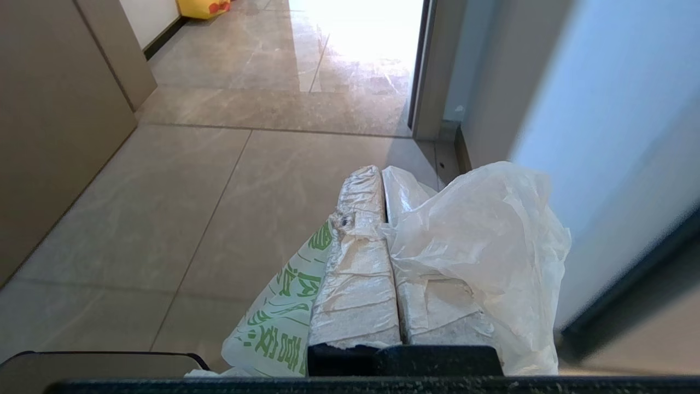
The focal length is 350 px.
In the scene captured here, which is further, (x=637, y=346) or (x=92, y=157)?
(x=92, y=157)

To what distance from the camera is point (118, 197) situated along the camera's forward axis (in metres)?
1.01

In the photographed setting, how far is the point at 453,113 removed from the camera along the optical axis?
1.10 metres

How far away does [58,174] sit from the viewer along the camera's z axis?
3.073 feet

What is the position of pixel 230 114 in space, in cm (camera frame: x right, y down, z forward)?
(-43.4, -30.4, 127.9)

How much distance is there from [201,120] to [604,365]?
4.318 feet

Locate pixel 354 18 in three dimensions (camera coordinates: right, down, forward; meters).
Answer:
(0.023, -0.957, 1.870)

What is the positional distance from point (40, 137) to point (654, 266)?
1283 millimetres

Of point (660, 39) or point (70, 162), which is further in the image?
point (70, 162)

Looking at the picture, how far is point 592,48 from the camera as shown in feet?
1.54

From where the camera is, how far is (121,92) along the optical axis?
3.796 feet

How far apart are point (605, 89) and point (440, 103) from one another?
65.6 centimetres

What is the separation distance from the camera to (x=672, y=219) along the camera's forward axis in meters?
0.43

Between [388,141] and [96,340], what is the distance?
0.93 meters

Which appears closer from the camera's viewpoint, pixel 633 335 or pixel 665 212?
pixel 665 212

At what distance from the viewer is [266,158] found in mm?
1119

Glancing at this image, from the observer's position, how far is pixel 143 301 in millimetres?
793

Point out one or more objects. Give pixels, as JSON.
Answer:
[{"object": "trash bag", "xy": [481, 241]}]
